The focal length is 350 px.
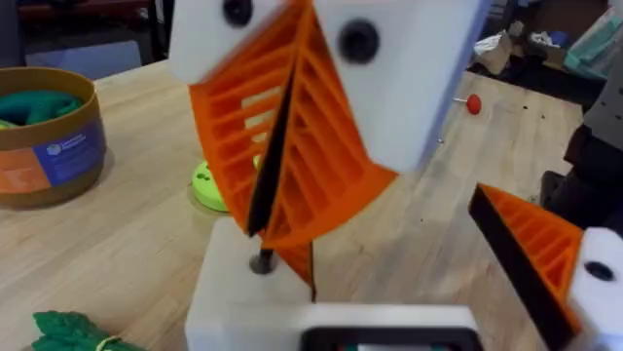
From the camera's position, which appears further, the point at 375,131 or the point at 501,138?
the point at 501,138

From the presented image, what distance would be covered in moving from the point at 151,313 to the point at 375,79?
0.911 feet

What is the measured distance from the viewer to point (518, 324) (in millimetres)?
329

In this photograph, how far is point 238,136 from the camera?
0.144m

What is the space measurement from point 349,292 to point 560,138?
558 millimetres

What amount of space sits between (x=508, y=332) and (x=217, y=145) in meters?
0.319

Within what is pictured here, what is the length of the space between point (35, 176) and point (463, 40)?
390mm

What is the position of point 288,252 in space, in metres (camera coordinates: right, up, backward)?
(-0.009, -0.033, -0.161)

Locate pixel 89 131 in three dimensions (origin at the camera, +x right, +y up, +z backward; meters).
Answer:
(-0.222, 0.048, -0.358)

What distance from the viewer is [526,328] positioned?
1.073 feet

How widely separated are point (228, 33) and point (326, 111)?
0.044 metres

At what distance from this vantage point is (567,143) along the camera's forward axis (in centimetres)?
63.9

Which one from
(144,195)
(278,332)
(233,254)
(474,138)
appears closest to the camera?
(278,332)

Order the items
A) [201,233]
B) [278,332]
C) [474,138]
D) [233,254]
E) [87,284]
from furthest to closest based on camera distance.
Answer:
[474,138] → [201,233] → [87,284] → [233,254] → [278,332]

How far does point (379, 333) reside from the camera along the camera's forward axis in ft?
0.309

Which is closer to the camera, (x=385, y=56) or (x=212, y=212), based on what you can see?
(x=385, y=56)

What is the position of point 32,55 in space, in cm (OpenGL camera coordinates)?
(-97.0, 43.5, -124.5)

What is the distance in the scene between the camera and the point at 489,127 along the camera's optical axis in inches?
25.78

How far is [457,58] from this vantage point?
0.093 meters

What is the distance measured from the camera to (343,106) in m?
0.117

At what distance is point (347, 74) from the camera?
108mm

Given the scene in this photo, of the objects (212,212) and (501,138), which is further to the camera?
(501,138)
